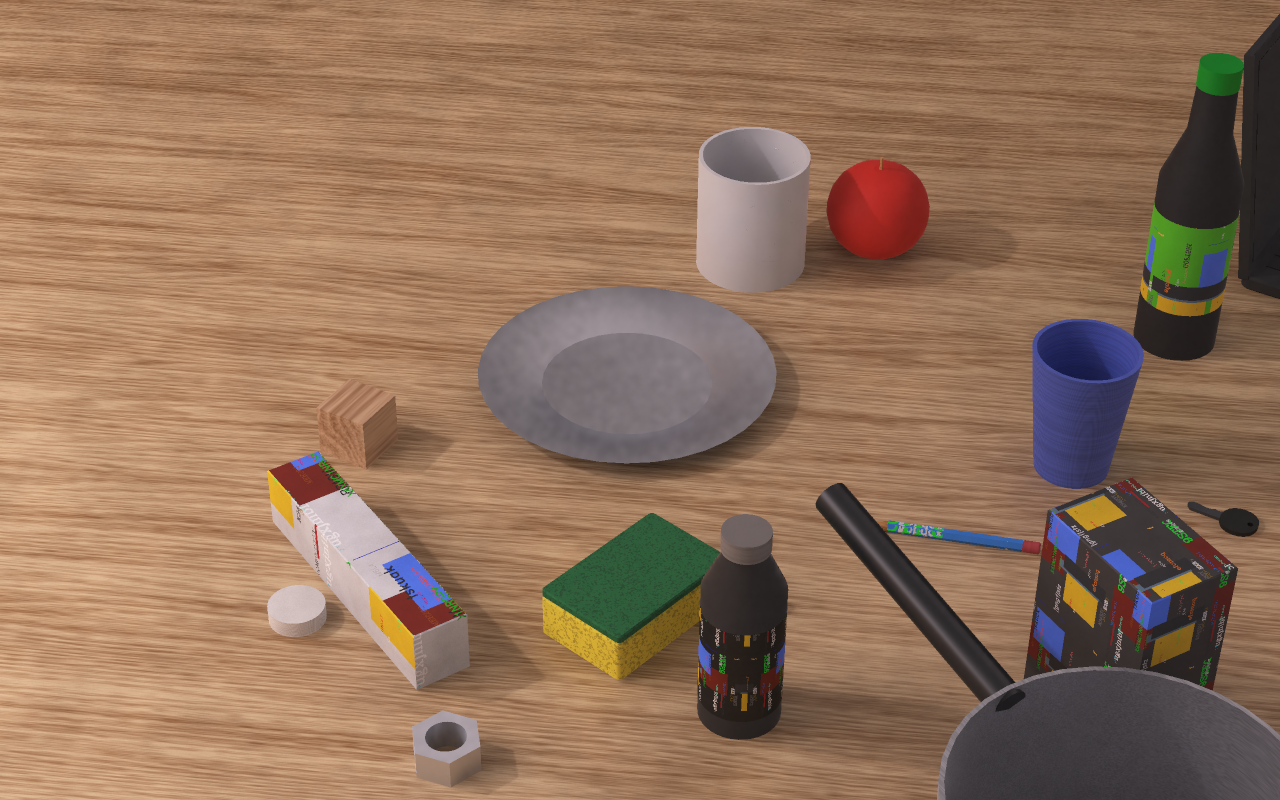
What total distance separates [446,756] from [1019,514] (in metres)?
0.446

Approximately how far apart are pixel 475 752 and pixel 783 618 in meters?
0.198

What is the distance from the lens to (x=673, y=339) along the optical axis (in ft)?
5.721

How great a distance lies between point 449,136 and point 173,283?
29.7cm

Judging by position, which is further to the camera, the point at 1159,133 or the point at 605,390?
the point at 1159,133

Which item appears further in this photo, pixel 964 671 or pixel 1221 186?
pixel 1221 186

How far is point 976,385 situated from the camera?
1.708 m

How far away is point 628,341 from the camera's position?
174.2 centimetres

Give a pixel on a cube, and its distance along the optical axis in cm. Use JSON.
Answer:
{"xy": [357, 423], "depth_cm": 160.4}

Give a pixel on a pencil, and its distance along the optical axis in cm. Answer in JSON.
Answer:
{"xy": [961, 536], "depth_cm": 156.2}

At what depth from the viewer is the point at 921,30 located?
7.023ft

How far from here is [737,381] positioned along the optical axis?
169.3cm

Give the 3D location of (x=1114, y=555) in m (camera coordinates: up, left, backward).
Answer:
(-0.088, -0.268, -1.330)

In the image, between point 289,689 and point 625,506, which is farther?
point 625,506

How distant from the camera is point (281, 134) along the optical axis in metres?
1.986

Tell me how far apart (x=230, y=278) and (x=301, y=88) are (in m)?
0.296

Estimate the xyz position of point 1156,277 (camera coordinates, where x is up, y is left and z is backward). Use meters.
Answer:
(0.089, -0.374, -1.706)

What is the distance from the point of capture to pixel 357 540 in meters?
1.496

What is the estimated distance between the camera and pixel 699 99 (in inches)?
80.23
